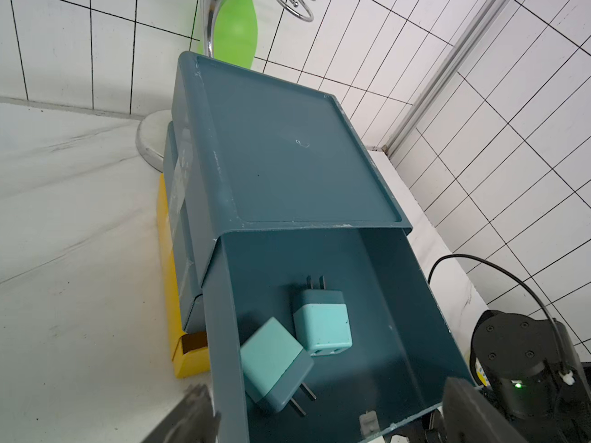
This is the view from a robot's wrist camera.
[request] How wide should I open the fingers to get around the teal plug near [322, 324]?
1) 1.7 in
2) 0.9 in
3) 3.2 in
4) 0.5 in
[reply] 1
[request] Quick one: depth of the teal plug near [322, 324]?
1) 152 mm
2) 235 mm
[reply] 2
